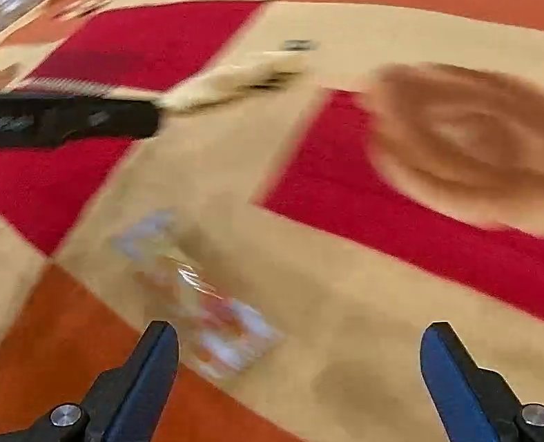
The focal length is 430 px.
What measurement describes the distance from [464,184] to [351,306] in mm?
75

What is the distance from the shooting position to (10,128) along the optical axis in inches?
5.05

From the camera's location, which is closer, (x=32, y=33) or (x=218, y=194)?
(x=218, y=194)

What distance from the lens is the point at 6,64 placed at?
57.3 centimetres

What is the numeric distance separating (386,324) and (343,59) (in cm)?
16.8

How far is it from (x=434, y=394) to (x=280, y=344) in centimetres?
7.2

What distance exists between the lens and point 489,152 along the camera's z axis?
180mm

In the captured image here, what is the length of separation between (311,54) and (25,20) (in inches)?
29.81

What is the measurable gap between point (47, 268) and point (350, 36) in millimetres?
238

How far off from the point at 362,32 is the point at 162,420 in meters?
0.251

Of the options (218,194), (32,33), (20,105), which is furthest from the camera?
(32,33)

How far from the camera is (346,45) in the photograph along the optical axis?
254 millimetres

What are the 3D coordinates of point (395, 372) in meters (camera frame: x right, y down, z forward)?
(0.044, 0.054, 0.141)

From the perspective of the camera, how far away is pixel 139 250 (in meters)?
0.186

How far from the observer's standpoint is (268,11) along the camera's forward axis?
0.308 meters

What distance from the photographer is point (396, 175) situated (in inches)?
7.42

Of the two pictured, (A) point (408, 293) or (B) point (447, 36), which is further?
(B) point (447, 36)

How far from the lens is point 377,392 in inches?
5.49

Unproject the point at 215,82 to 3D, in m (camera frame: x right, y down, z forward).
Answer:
(-0.036, -0.085, 0.251)

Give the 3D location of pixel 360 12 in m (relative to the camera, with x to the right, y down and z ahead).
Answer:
(0.061, -0.148, 0.272)

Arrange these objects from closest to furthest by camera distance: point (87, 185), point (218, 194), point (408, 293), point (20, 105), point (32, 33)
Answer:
point (20, 105), point (408, 293), point (218, 194), point (87, 185), point (32, 33)

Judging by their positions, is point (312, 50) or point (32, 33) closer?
point (312, 50)

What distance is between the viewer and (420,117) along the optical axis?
0.204 meters
